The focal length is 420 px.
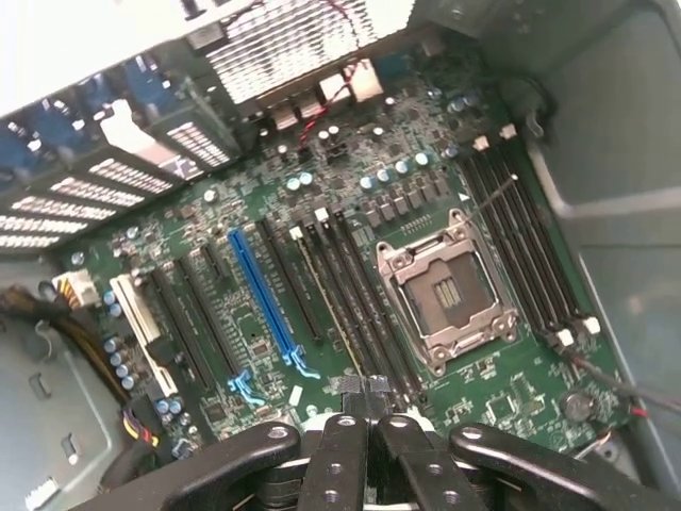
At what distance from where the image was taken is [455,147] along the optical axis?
0.291 meters

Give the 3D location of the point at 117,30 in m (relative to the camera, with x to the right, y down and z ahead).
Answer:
(-0.074, -0.077, 0.138)

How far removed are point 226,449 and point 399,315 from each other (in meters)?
0.213

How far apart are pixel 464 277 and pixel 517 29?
0.157 meters

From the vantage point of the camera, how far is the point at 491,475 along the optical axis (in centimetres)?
9.6

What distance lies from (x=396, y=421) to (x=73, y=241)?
0.270 meters

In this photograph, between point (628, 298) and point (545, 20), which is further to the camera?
point (628, 298)

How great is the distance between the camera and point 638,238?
231mm

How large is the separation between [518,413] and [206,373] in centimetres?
22.3

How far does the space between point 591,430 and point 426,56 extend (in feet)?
0.942

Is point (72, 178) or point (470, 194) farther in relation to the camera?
point (470, 194)

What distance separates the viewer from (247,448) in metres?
0.092

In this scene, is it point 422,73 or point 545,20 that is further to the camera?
point 422,73

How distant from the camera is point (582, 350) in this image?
301mm

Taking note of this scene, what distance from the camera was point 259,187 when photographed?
0.290m

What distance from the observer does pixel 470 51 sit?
292 mm

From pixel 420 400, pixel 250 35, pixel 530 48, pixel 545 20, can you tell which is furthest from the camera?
pixel 420 400

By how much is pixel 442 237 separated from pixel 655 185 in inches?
4.85

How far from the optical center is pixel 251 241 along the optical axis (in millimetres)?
291

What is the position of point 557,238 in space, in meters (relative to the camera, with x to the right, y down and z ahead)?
(0.156, -0.016, 0.298)

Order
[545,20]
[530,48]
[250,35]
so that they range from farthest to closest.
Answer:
[530,48] → [545,20] → [250,35]

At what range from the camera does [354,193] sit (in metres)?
0.292

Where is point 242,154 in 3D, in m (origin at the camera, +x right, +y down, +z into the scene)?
(-0.066, -0.072, 0.285)
